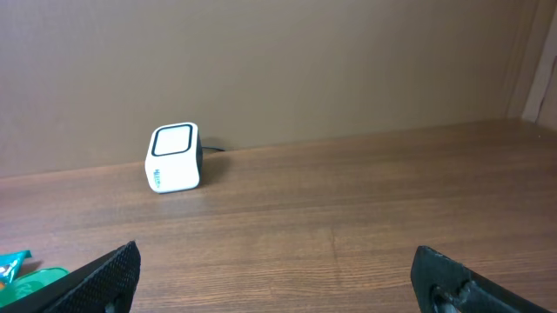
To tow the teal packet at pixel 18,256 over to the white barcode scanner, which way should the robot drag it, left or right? right
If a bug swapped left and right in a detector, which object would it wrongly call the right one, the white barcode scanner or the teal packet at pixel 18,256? the teal packet
